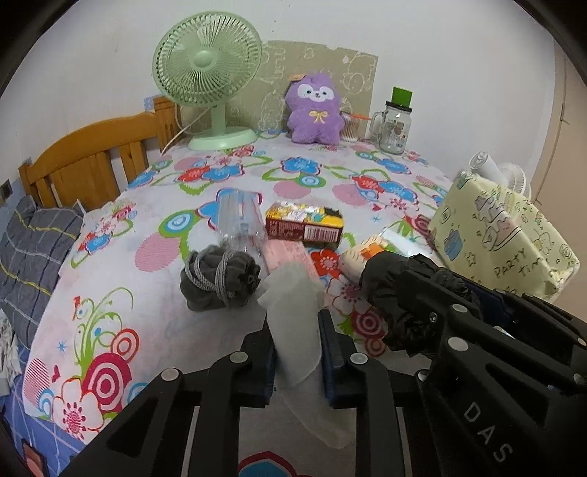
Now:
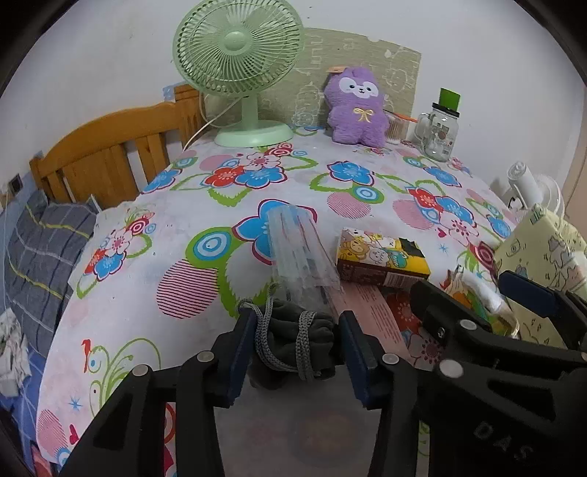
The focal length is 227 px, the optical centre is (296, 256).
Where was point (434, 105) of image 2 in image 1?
[387, 103]
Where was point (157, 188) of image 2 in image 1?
[138, 185]
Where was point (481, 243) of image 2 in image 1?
[419, 216]
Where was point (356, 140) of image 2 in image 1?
[312, 139]
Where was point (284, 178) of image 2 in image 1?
[242, 173]
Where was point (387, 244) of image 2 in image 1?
[312, 210]
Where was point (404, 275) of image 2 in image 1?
[320, 228]
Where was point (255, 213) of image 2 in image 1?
[214, 198]
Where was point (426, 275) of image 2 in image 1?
[340, 228]
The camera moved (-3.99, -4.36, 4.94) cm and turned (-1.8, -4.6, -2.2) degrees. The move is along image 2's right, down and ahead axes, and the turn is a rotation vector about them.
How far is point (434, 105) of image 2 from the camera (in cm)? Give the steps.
Match in image 1: (387, 103)
Lens distortion: too large to triangulate
Depth ≈ 36.5 cm
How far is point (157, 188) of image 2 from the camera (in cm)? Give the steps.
Match in image 1: (138, 185)
Lens distortion: too large to triangulate
Depth ≈ 28.4 cm
